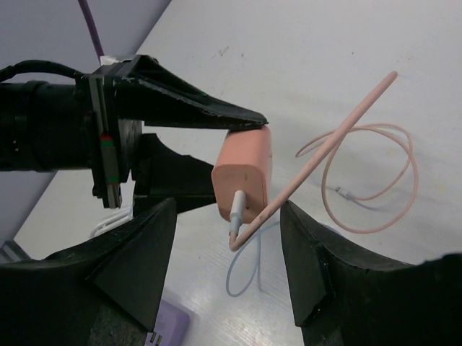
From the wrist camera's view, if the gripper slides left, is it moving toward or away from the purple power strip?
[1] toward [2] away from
1

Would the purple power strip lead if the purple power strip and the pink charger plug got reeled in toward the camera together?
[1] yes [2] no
2

